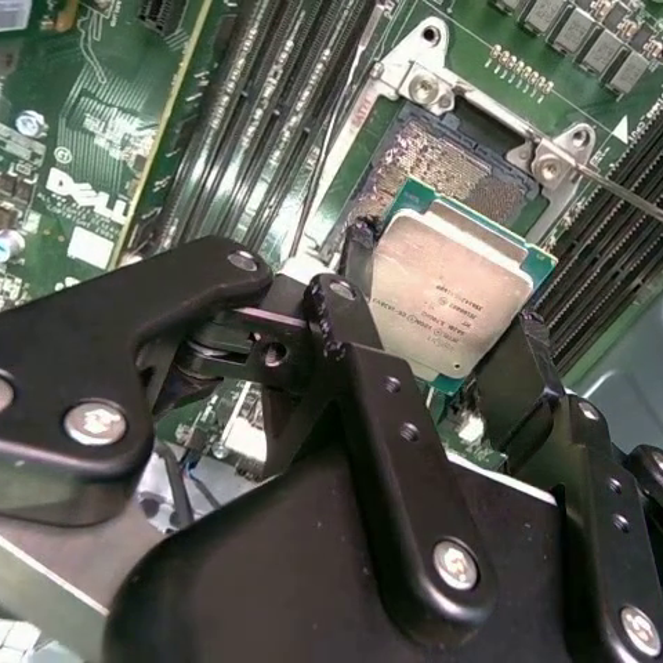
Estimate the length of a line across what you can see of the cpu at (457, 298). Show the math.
Actual size ≈ 4.2 cm
Endpoints: (373, 249), (507, 328)
Size in pixels = √((507 − 373)² + (328 − 249)²) = 156 px
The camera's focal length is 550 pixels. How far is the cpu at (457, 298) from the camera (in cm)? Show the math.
Distance from the camera = focal length × actual size ÷ size in pixels = 550 × 4.2 ÷ 156 = 14.8 cm
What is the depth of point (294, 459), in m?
0.10
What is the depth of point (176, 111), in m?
0.14
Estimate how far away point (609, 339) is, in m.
0.21
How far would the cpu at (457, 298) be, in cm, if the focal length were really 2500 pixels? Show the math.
Distance from the camera = focal length × actual size ÷ size in pixels = 2500 × 4.2 ÷ 156 = 67.3 cm
